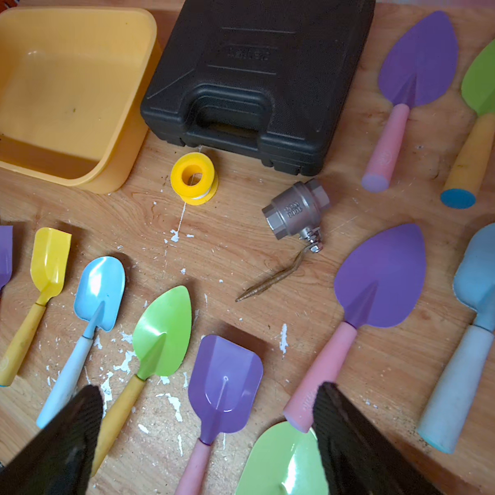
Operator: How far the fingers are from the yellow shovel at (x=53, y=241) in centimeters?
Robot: 38
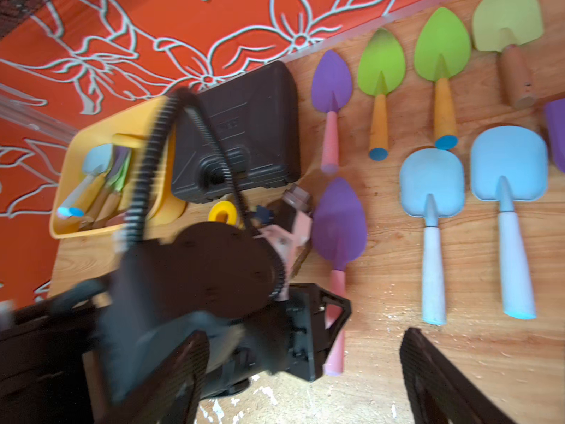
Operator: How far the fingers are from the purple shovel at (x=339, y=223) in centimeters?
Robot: 26
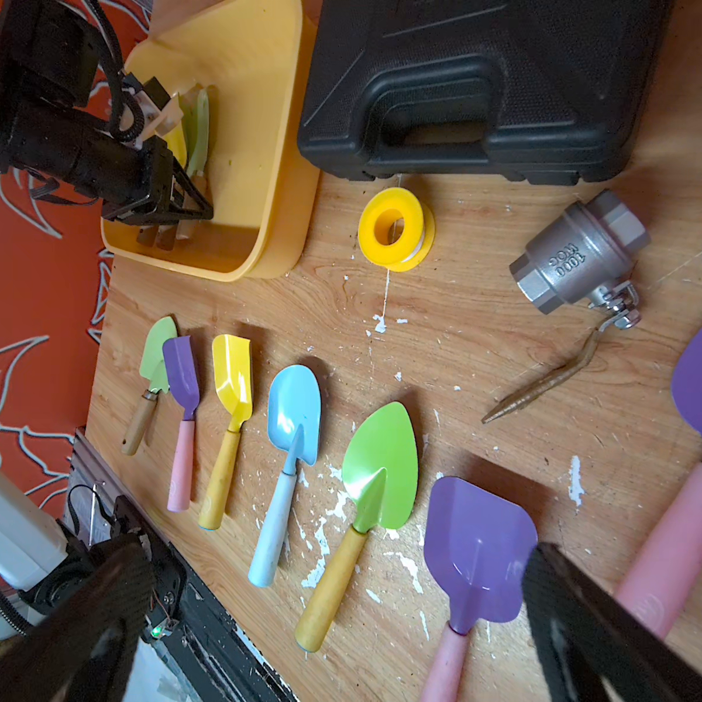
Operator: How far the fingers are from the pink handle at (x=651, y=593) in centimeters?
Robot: 20
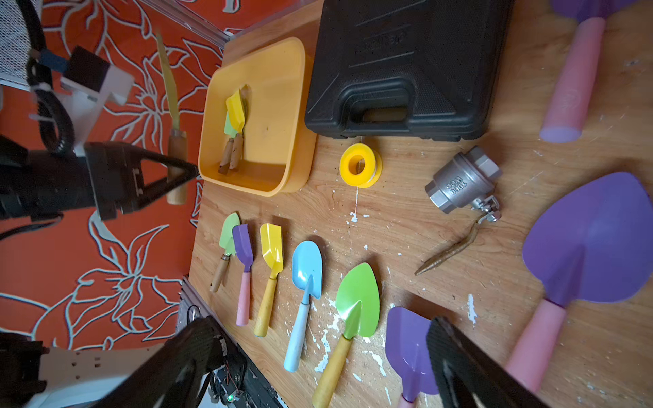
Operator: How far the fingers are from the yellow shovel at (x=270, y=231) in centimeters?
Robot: 37
